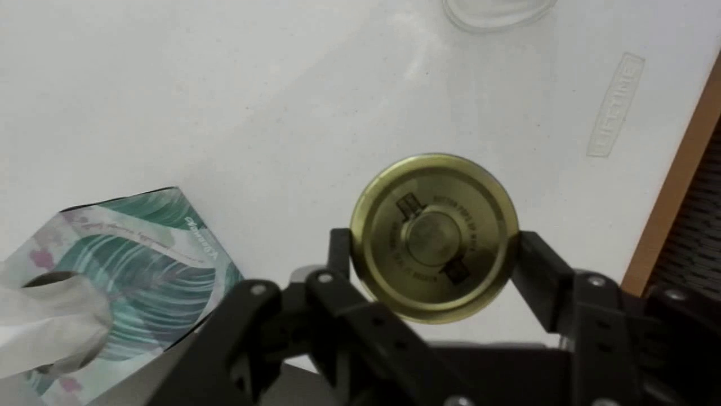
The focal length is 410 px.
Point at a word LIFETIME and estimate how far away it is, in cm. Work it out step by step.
Location: (617, 105)
Endpoints: (602, 101), (628, 112)
Span in the image = sqrt((628 - 602)^2 + (112 - 101)^2) = 28 px
Real span ≈ 2.1 cm
Depth = focal length * real span / span in the image = 410 * 2.1 / 28 = 30.8 cm
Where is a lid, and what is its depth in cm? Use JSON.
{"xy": [434, 239], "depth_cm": 16.2}
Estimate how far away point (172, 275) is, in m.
0.32
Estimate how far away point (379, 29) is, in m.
0.33
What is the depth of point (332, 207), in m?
0.37
